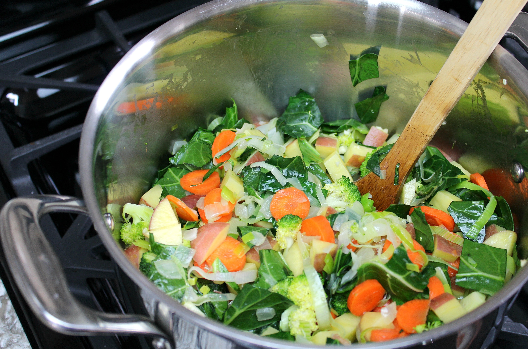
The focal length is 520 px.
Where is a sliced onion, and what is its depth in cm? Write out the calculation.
Position in the image: (226, 275)
Edge pixels: (187, 272), (256, 278)
Apparent size = sqrt((256 - 187)^2 + (278 - 272)^2) = 69 px
Real size: about 4.2 cm
Distance = focal length * real size / apparent size = 520 * 4.2 / 69 = 31.7 cm
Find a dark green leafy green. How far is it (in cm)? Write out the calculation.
Position in the image: (396, 275)
Edge pixels: (359, 266), (427, 282)
Apparent size = sqrt((427 - 359)^2 + (282 - 266)^2) = 70 px
Real size: about 4.0 cm
Distance = focal length * real size / apparent size = 520 * 4.0 / 70 = 29.7 cm
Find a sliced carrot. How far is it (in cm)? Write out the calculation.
Position in the image: (436, 217)
Edge pixels: (411, 207), (454, 225)
Apparent size = sqrt((454 - 411)^2 + (225 - 207)^2) = 47 px
Real size: about 3.1 cm
Distance = focal length * real size / apparent size = 520 * 3.1 / 47 = 34.3 cm
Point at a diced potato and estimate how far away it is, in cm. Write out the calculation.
Position in the image: (443, 200)
Edge pixels: (430, 204), (459, 197)
Apparent size = sqrt((459 - 430)^2 + (204 - 197)^2) = 30 px
Real size: about 2.1 cm
Distance = focal length * real size / apparent size = 520 * 2.1 / 30 = 36.4 cm
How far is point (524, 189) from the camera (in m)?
0.327
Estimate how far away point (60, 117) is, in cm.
40.3
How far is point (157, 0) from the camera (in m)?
0.462
